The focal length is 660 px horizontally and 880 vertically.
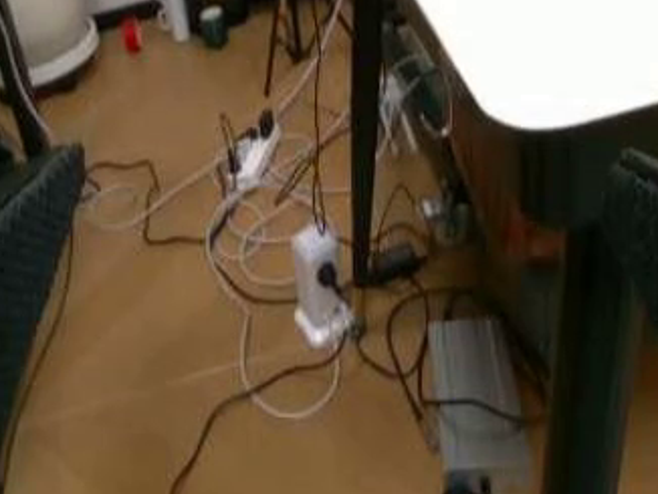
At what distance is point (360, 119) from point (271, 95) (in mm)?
1023

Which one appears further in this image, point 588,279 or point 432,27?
point 588,279

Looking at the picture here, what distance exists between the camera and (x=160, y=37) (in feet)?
8.111

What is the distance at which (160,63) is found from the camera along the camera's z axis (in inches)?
90.67

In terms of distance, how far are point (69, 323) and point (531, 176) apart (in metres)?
1.370

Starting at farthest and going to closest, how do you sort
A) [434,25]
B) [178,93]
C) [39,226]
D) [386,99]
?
1. [178,93]
2. [386,99]
3. [434,25]
4. [39,226]

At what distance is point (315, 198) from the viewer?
1631 millimetres

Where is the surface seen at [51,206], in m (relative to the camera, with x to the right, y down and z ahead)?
(-0.051, -0.006, 0.118)

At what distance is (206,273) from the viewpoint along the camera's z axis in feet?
4.947

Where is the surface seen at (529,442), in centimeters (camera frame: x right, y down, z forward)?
(32.2, 23.3, 110.2)

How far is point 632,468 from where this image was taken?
106.7 centimetres

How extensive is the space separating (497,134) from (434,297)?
110.7 cm

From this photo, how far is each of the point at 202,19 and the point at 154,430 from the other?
1384 millimetres

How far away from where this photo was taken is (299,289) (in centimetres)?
129.8

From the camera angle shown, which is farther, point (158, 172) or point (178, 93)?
point (178, 93)

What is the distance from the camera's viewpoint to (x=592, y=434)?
0.415 meters

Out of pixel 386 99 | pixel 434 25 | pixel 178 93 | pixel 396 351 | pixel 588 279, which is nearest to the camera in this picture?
pixel 434 25

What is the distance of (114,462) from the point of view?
1194mm

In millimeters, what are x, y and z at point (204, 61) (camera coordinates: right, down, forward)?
(-442, -497, 2266)

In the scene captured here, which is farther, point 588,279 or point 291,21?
point 291,21

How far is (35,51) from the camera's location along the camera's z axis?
2.133 m

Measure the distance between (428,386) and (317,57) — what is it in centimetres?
113.4

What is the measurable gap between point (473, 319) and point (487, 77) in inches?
41.71
